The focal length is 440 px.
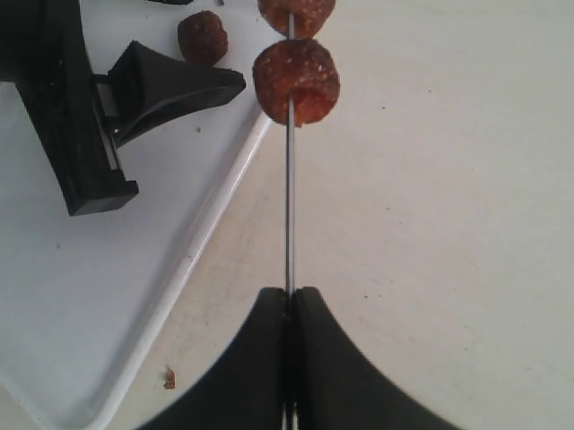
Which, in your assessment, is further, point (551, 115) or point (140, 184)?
point (140, 184)

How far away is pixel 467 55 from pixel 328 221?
9.4 centimetres

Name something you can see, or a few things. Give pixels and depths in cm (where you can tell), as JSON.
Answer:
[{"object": "threaded date", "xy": [297, 81], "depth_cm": 11.2}, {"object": "loose date", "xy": [202, 38], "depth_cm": 22.3}, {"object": "skewer", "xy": [288, 215]}]

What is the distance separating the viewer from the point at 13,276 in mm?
266

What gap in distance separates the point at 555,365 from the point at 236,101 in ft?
0.59

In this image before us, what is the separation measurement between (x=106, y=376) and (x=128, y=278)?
0.05 metres

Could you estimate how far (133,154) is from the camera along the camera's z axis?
25.0cm

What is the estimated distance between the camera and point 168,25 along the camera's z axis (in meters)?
0.26

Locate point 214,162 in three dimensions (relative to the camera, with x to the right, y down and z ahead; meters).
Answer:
(-0.036, -0.018, 0.229)

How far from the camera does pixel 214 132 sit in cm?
23.3

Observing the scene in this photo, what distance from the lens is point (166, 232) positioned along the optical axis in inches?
9.10

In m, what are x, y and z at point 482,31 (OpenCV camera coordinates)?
(0.085, -0.072, 0.193)

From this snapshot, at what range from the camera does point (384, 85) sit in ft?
0.67

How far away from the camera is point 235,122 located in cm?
22.9

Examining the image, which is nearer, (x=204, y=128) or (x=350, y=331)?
(x=350, y=331)

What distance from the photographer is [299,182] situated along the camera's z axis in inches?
8.29

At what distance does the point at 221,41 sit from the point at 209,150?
0.06 m

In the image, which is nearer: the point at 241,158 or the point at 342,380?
the point at 342,380
